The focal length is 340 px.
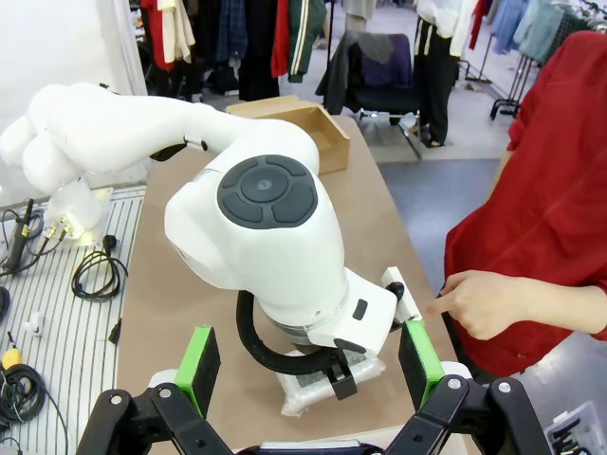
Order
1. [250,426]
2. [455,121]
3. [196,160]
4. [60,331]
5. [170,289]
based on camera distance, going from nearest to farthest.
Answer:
1. [250,426]
2. [170,289]
3. [60,331]
4. [196,160]
5. [455,121]

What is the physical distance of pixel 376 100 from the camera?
6.975ft

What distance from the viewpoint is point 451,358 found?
1.770ft

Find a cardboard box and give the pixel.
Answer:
(294, 118)

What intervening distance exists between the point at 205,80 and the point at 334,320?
327.5cm

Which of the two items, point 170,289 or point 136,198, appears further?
point 136,198

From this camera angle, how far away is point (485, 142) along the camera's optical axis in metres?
2.618

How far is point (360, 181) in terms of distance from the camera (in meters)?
0.836

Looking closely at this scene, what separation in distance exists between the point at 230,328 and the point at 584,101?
68.3 centimetres

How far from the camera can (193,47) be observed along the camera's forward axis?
1684 mm

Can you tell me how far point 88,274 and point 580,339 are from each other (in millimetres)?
2340

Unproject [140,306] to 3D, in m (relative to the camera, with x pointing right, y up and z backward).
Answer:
(-0.312, -0.137, -0.603)

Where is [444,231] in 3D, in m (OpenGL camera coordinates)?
(0.841, 0.021, -1.951)

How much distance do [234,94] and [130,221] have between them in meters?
2.364

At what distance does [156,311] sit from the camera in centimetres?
59.8

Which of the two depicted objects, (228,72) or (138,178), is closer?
(138,178)

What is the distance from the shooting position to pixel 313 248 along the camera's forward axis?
0.241m

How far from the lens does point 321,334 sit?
0.303 meters
